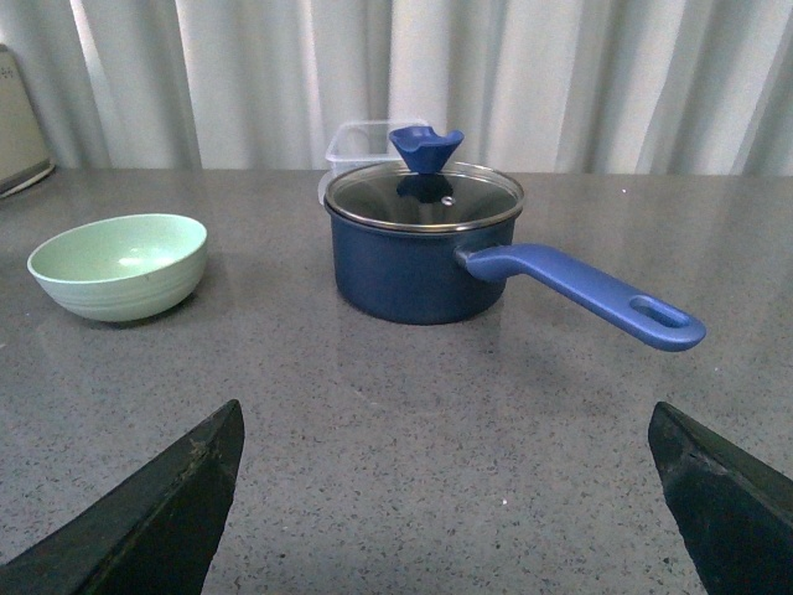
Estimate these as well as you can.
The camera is 22.6 centimetres above the tabletop.
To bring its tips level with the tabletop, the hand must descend 15.5 centimetres.
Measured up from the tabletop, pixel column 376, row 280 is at 3.8 centimetres.
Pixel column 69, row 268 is 3.8 centimetres above the tabletop.
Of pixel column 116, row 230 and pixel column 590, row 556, pixel column 116, row 230 is higher.
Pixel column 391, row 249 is 6.9 centimetres above the tabletop.
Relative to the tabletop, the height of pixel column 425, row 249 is 7.1 centimetres.
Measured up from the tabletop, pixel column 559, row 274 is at 9.3 centimetres.
